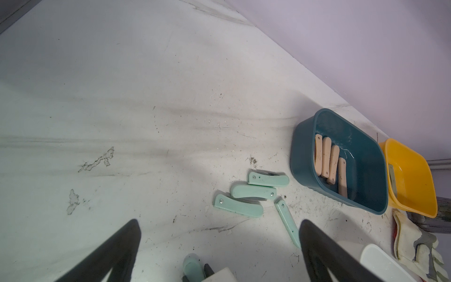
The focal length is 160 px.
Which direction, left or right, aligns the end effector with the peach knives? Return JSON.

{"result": "right"}

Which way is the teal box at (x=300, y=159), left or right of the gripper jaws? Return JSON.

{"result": "right"}

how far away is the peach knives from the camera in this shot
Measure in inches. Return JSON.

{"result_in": 15.0}

